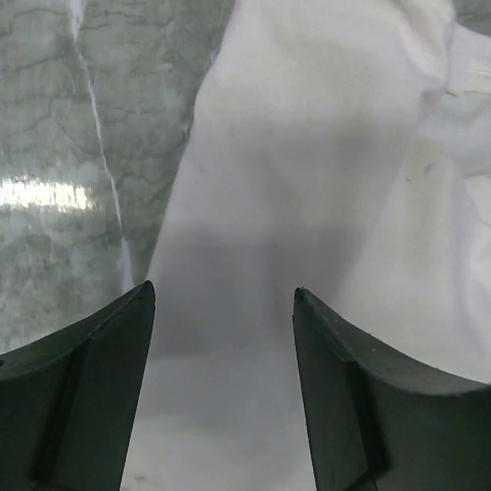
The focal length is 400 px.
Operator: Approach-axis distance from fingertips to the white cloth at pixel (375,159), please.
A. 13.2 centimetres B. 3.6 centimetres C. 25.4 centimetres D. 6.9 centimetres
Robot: D.
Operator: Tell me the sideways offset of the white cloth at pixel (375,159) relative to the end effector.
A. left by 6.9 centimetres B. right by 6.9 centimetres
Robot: B.
